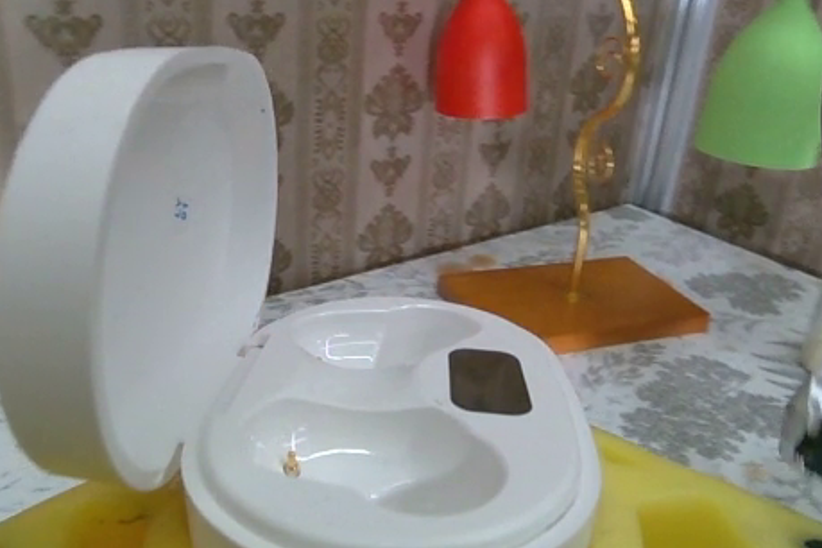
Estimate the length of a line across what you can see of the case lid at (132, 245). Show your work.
Actual size ≈ 3.7 cm
Edge pixels: (94, 479), (166, 48)
Size in the image = √((166 - 94)² + (479 - 48)²) = 437 px
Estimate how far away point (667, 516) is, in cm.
6.8
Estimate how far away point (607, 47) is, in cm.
81.2
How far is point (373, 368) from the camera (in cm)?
8.2
